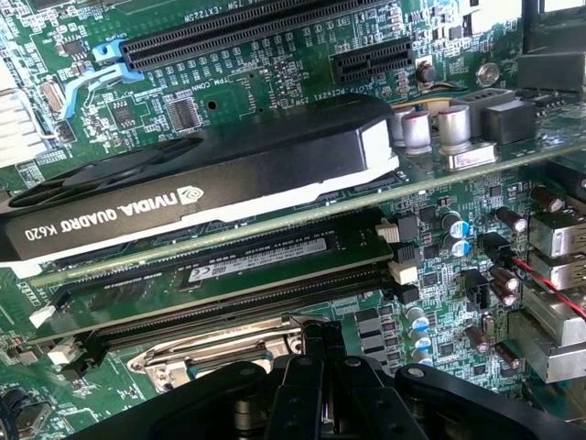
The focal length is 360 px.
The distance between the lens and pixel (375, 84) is 12.9 centimetres.
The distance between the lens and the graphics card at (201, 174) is 6.7 centimetres.
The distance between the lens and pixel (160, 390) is 18.1 centimetres.
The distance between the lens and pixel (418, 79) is 12.8 centimetres.
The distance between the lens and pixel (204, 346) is 17.3 centimetres.
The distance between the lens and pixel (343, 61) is 11.7 centimetres.
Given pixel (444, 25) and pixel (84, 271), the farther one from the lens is pixel (444, 25).
